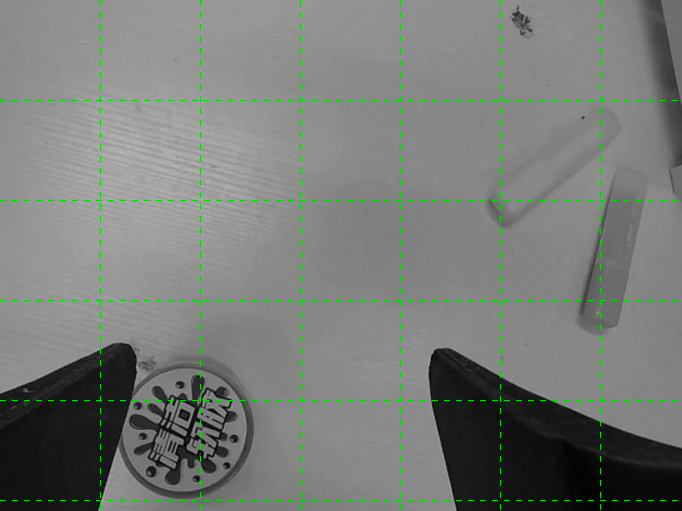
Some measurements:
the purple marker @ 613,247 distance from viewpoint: 33.9 centimetres.
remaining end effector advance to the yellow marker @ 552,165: 20.0 centimetres.
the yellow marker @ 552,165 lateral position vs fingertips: 17.9 centimetres right.
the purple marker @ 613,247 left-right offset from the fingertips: 22.7 centimetres right.
